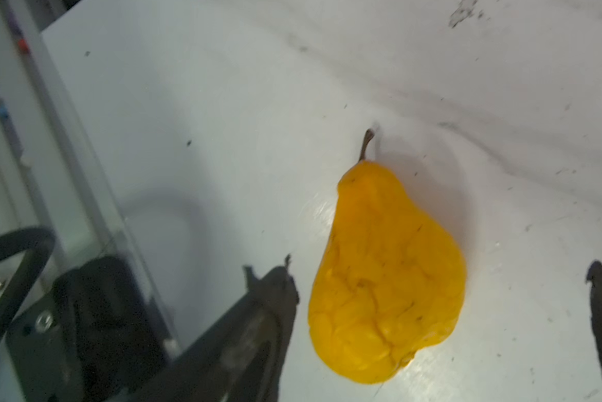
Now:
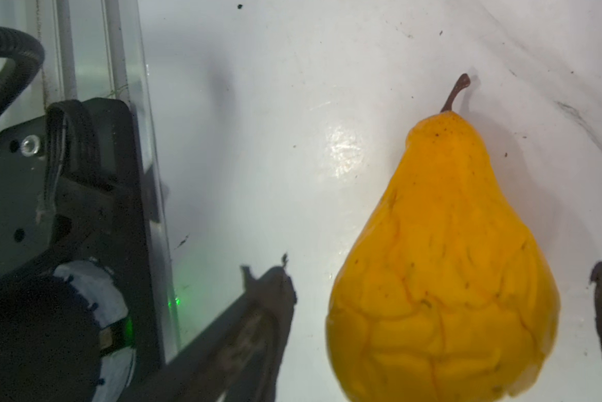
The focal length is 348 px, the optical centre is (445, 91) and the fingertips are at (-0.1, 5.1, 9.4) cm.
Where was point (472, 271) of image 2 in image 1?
[385, 254]
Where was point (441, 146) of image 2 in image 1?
[357, 187]
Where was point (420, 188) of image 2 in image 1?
[348, 219]
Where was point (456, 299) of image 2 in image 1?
[377, 275]
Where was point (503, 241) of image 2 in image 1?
[404, 229]
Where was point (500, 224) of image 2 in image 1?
[403, 220]
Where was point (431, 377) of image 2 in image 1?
[374, 328]
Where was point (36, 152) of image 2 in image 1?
[50, 325]
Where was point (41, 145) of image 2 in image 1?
[54, 317]
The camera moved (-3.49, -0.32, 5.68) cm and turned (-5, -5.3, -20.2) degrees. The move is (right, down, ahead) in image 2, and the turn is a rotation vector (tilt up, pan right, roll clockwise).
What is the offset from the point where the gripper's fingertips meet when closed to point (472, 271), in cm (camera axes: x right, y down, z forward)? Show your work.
Same point in image 1: (385, 254)
Lens distortion: small
Without the rotation = (385, 254) rotated by (5, 5.3, 20.2) degrees = (374, 193)
Parallax in x = 374 - 472 = -98 px
Pixels from centre = 374 - 445 = -71 px
Depth = (focal length * move right - pixels from centre * move ahead) / parallax = (348 * (-3.49) - (-71) * 5.68) / (-98) = (-1214.52 - (-403.28)) / (-98) = -811.24 / (-98) = 8.3 cm
Right of the camera ~ 0.6 cm
Down from the camera ~ 4.0 cm
From the fingertips = (right, down, depth) - fingertips = (0.6, 4.0, 8.3) - (-0.1, 5.1, 9.4) = (0.7, -1.1, -1.1) cm
If I closed now, would that point be between the fingertips? maybe
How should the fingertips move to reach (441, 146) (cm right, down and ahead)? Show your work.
Same point in image 1: (357, 187)
Lens distortion: small
Without the rotation = (357, 187) rotated by (5, 5.3, 20.2) degrees = (370, 125)
Parallax in x = 370 - 441 = -71 px
Pixels from centre = 370 - 445 = -75 px
Depth = (focal length * move right - pixels from centre * move ahead) / parallax = (348 * (-3.49) - (-75) * 5.68) / (-71) = (-1214.52 - (-426)) / (-71) = -788.52 / (-71) = 11.1 cm
Right of the camera = (x - centre x) * depth / focal length = (441 - 445) * 11.1 / 348 = -0.1 cm
Down from the camera = (y - centre y) * depth / focal length = (146 - 91) * 11.1 / 348 = 1.8 cm
From the fingertips = (right, down, depth) - fingertips = (-0.1, 1.8, 11.1) - (-0.1, 5.1, 9.4) = (0.0, -3.3, 1.7) cm
If I closed now, would that point be between the fingertips? no
